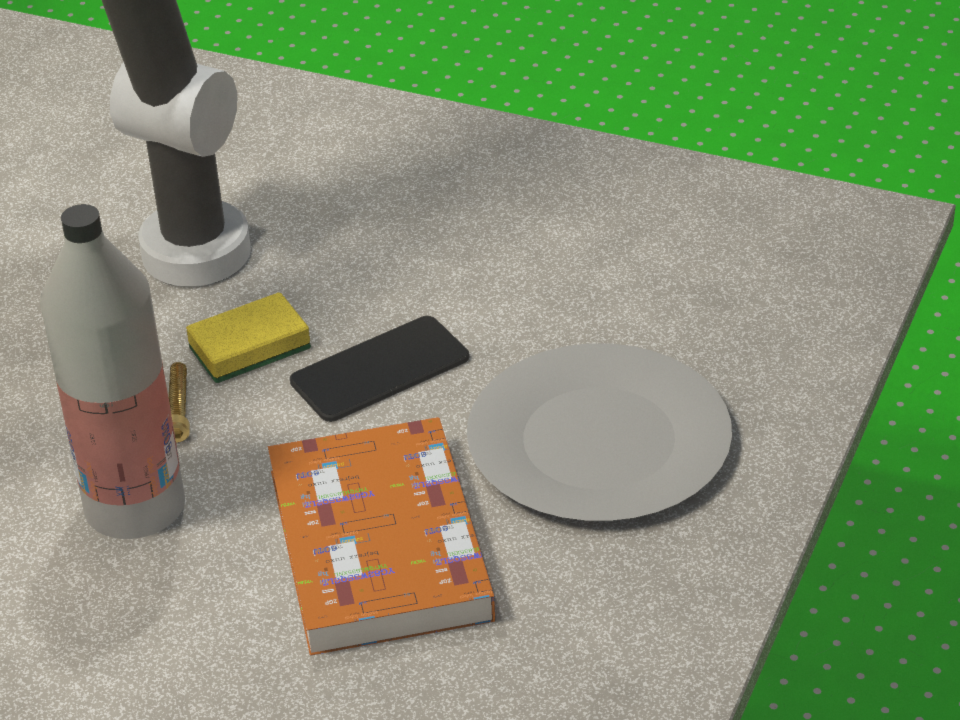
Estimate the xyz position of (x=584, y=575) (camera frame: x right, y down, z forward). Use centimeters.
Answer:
(8.7, 17.9, 186.0)

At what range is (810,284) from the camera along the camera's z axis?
7.034ft

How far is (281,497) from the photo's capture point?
1.901 meters

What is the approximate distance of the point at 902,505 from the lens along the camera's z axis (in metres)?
2.873

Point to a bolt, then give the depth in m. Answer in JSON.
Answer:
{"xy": [178, 400], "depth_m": 2.020}

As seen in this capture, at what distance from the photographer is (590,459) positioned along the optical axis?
1.962m

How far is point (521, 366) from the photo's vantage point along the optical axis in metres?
2.045

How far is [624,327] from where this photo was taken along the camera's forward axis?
6.906 ft

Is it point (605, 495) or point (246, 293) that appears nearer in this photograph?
point (605, 495)

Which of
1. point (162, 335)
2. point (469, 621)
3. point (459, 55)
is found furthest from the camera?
point (459, 55)

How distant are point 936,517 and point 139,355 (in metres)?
1.373

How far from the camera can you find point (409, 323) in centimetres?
210.8

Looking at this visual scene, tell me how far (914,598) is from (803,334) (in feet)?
2.522

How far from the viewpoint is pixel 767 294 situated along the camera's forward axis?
213.5 centimetres

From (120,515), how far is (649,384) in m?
0.489

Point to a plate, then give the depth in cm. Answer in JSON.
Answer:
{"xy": [599, 431], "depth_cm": 198.9}

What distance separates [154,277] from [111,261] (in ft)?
1.386

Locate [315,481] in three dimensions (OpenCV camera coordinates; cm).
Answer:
(-14.1, 10.4, 191.5)

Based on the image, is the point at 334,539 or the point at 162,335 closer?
the point at 334,539
